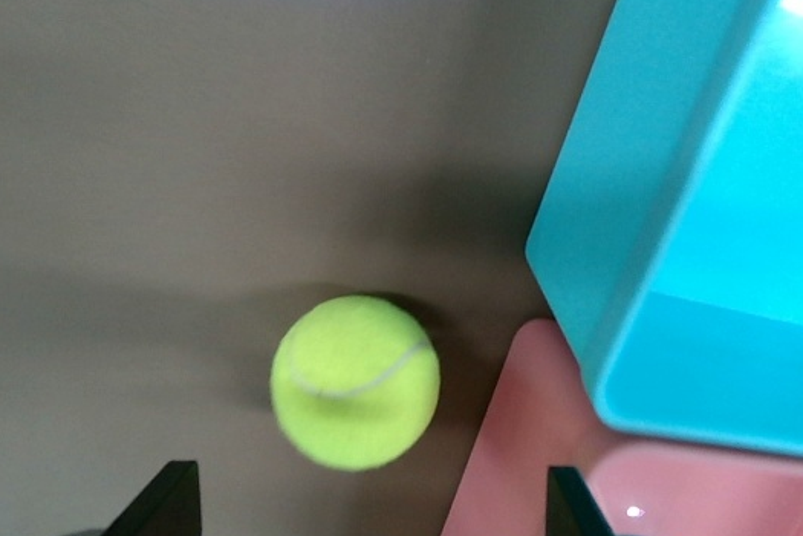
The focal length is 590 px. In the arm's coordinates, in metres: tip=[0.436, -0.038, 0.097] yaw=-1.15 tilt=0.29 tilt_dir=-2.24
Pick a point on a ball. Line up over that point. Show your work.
Ball: at (355, 383)
Spot straight below the gripper: (364, 373)
Gap right in the image ≈ -0.003 m
Gap up in the image ≈ -0.003 m
Image right, in the arm's axes = (cos(yaw), sin(yaw)) = (cos(-1.15), sin(-1.15)) = (0.408, -0.913)
Image up, in the arm's axes = (-sin(yaw), cos(yaw)) = (0.913, 0.408)
Move = gap right * image right + gap up * image up = -0.003 * (0.408, -0.913) + (-0.003) * (0.913, 0.408) = (-0.004, 0.002) m
New position = tip + move = (0.436, -0.038) + (-0.004, 0.002) = (0.432, -0.036) m
Length of the move = sqrt((-0.004)^2 + 0.002^2) = 0.004 m
Lined up already (within 0.02 m)? 0.004 < 0.02, so yes
